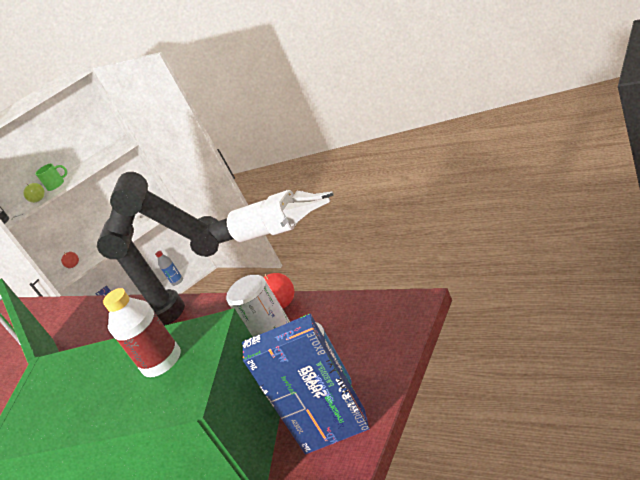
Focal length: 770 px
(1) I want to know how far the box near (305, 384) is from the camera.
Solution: Roughly 0.967m from the viewpoint.
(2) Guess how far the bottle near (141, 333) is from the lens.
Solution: Close to 0.977m.
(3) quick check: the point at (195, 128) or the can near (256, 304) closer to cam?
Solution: Going with the can near (256, 304).
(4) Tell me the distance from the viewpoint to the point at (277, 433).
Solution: That's 1.086m.
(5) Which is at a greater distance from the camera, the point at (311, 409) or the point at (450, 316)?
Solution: The point at (450, 316) lies farther out.
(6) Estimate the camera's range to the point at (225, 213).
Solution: It's about 2.967m away.
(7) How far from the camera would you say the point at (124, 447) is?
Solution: It's about 0.960m away.
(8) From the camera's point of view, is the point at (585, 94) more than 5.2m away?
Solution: no
